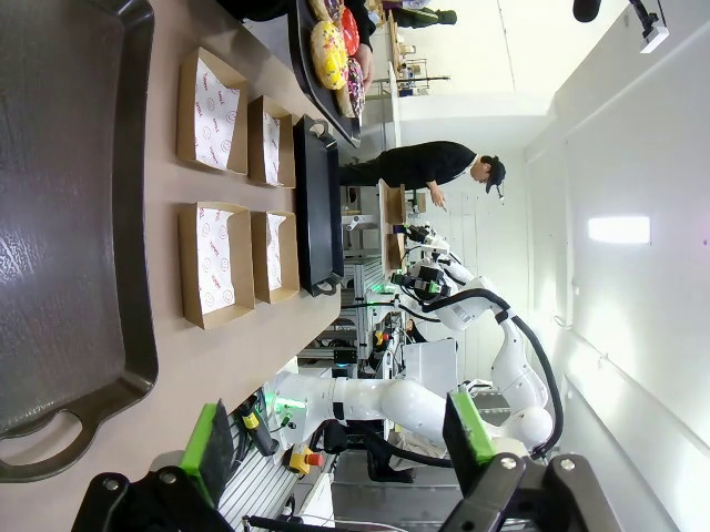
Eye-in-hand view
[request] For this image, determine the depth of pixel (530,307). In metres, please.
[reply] about 4.47m
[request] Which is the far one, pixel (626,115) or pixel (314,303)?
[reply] pixel (626,115)
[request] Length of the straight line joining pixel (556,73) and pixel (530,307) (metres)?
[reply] about 2.72m
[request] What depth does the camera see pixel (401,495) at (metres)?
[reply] about 3.75m
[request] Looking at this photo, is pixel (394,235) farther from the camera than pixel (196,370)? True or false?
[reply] true
